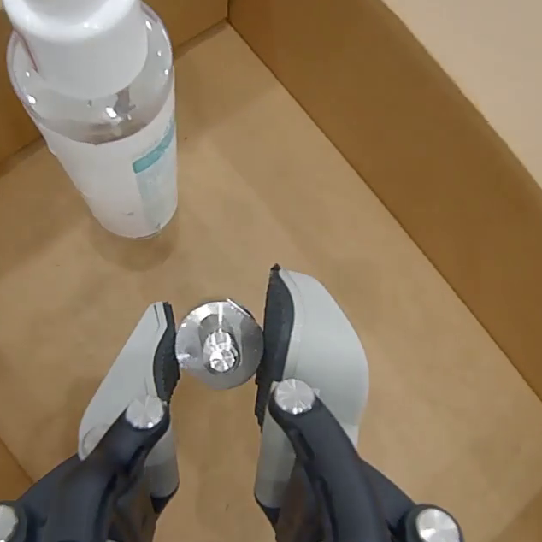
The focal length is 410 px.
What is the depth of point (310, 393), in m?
0.089
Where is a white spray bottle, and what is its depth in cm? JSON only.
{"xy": [90, 56], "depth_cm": 8.1}
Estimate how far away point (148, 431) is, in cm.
8.4
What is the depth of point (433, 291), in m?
0.194
